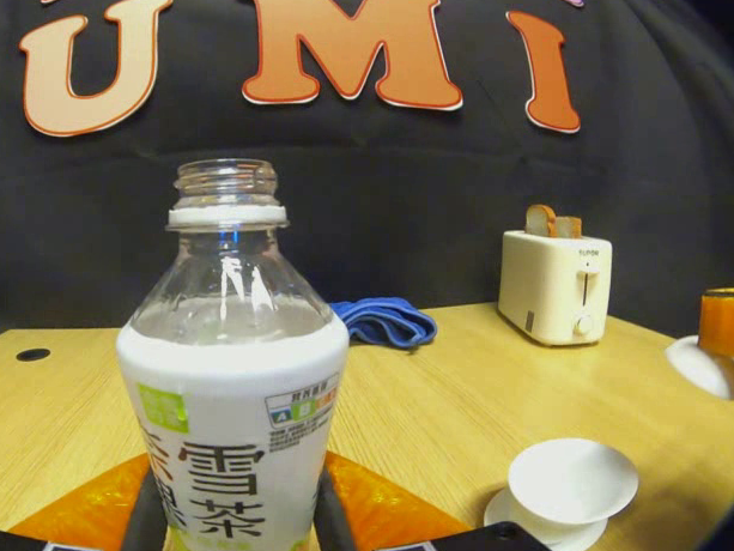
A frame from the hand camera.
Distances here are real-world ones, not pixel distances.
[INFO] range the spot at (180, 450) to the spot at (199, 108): 54.1 cm
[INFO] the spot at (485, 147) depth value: 61.1 cm
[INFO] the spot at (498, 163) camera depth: 63.2 cm
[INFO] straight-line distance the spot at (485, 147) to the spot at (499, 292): 28.2 cm
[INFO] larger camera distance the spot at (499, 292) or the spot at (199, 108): the spot at (499, 292)
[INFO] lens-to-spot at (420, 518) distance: 8.9 cm
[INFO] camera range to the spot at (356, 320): 46.8 cm
